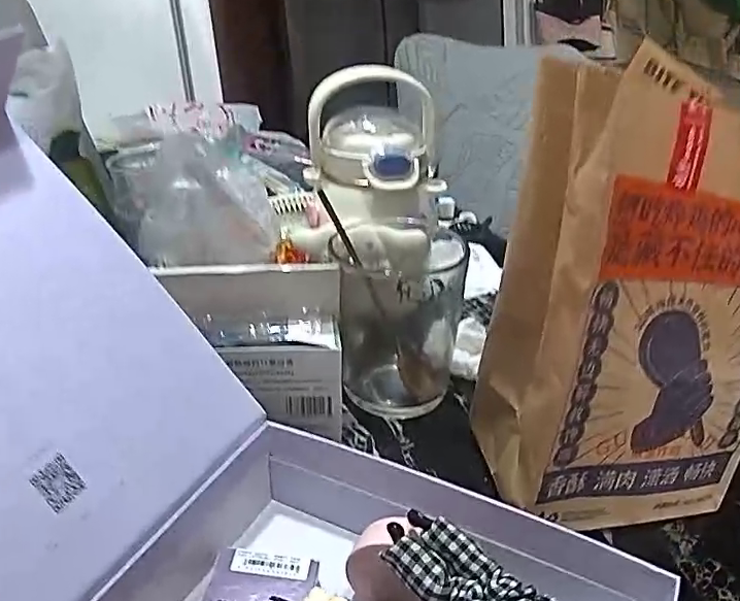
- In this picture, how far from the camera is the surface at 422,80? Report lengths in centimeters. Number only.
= 83.8
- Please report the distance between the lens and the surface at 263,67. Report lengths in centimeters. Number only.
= 371.1
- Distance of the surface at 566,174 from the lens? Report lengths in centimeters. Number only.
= 26.2
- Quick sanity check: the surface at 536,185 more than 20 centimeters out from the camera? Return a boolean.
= True
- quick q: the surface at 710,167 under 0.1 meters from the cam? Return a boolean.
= False
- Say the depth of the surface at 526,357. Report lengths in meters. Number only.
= 0.319
